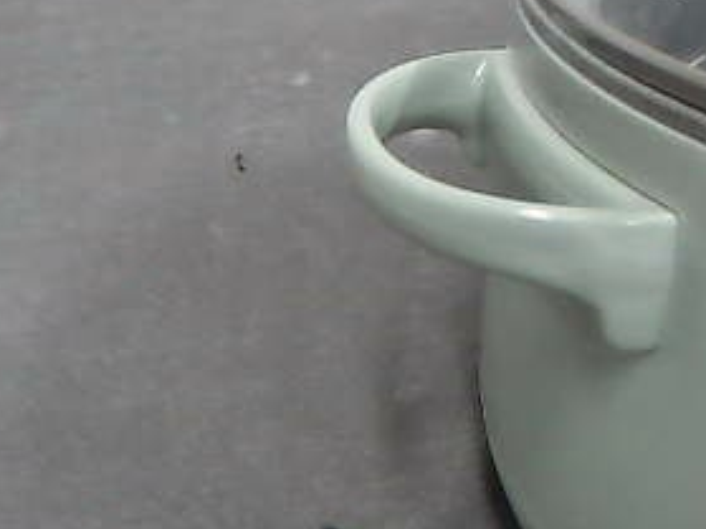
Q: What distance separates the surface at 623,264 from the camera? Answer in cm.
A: 17.6
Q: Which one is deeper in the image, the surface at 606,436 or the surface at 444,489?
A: surface at 444,489
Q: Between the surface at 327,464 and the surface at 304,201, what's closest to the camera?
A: surface at 327,464
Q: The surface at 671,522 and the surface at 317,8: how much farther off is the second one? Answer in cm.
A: 44.2
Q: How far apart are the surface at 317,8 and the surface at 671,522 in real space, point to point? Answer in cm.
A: 48.5
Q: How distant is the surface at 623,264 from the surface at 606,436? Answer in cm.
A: 4.2
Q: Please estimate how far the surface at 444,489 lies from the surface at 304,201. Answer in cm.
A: 17.0
